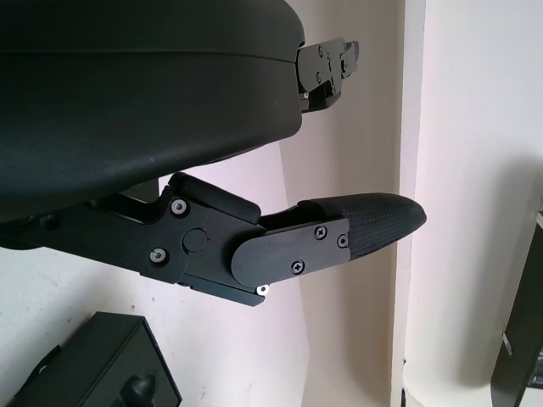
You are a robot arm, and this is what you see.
Query: Camera distance of point (x=474, y=242), in inches? Roughly is fine.
Result: 21in
Query: At what distance from the camera does point (x=462, y=22) appear, in inches? Roughly is fine.
Result: 17in
Query: I'd like the distance from the camera to point (x=489, y=150). (Unit: inches) Roughly is fine.
Result: 19in
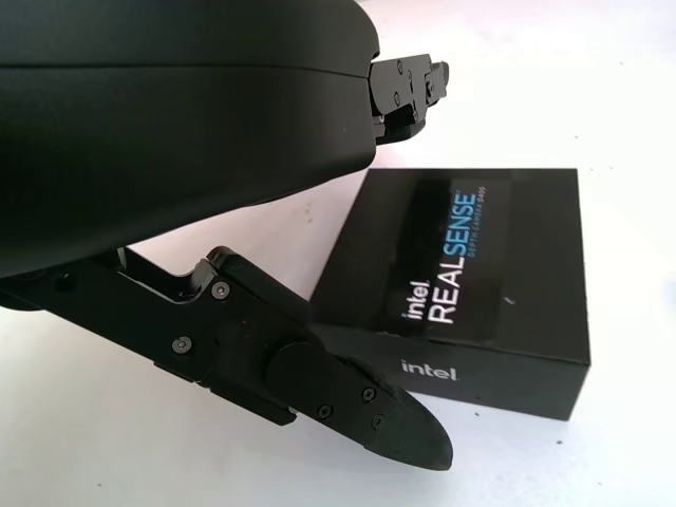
Query: Camera distance of point (x=156, y=454), in inches? Roughly is fine.
Result: 7in
Query: At what distance from the camera does point (x=480, y=470) appear, in inches? Roughly is fine.
Result: 6in
Query: I'd like the distance from the camera to point (x=231, y=456). (Unit: inches) Roughly is fine.
Result: 7in
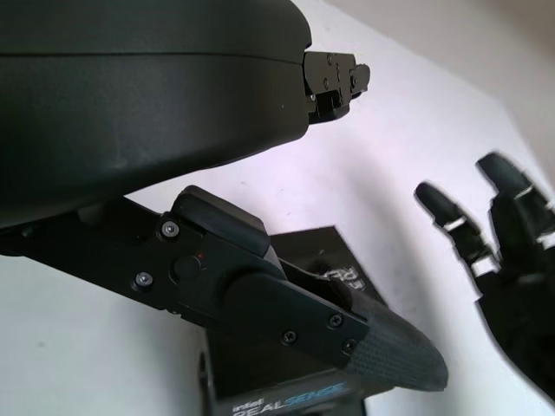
Query: Camera distance of point (x=102, y=378), in inches? Roughly is fine.
Result: 7in
Query: At what distance from the camera does point (x=35, y=369) appear, in inches? Roughly is fine.
Result: 6in
Query: I'd like the distance from the camera to point (x=81, y=337). (Unit: inches) Roughly is fine.
Result: 7in
